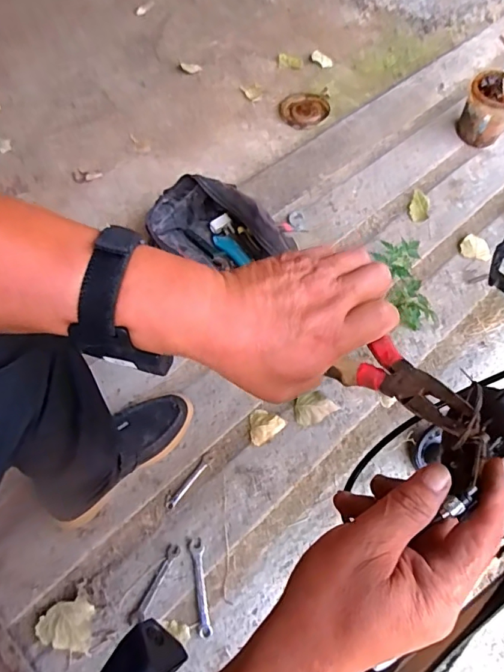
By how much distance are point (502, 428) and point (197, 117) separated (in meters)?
1.193

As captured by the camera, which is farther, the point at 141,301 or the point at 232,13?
the point at 232,13

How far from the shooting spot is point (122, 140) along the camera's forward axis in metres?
1.217

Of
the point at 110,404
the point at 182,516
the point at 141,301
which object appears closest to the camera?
the point at 141,301

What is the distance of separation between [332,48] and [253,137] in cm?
41.4

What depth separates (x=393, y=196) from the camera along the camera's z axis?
110.0 centimetres

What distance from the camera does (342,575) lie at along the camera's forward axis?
228mm

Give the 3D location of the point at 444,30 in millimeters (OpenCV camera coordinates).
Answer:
(562, -887, 1361)

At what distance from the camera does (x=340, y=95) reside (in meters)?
1.266

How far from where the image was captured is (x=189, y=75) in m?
1.314

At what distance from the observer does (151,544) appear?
29.74 inches

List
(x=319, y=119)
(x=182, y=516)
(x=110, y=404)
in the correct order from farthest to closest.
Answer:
(x=319, y=119), (x=110, y=404), (x=182, y=516)

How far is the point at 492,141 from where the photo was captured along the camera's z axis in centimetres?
114.1

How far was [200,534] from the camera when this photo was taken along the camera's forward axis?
75.6 centimetres

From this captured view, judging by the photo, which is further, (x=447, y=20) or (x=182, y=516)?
(x=447, y=20)

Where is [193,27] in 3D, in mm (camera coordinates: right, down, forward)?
(-159, -859, 1358)

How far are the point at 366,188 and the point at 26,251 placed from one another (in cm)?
97.1

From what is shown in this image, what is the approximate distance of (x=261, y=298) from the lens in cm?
31.0

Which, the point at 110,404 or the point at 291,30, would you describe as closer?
the point at 110,404

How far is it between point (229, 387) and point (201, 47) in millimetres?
1013

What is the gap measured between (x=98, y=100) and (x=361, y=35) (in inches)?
30.43

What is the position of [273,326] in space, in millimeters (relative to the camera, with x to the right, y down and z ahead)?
(14, -6, 305)

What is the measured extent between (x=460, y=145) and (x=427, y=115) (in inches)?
5.16
